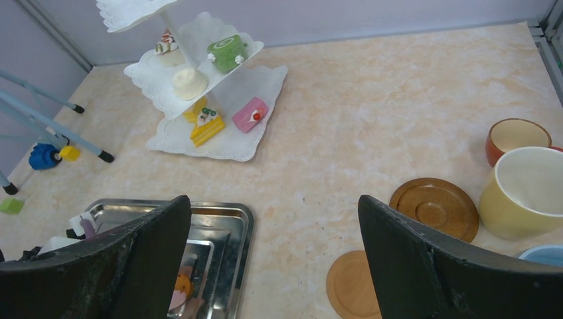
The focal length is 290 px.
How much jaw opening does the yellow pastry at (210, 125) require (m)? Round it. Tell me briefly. The yellow pastry at (210, 125): about 0.04 metres.
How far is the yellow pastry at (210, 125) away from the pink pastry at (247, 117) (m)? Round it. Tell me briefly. The distance is about 0.08 metres.
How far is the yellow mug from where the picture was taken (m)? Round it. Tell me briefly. About 0.30 metres.
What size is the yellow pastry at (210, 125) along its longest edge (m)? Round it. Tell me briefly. 0.06 metres end to end.
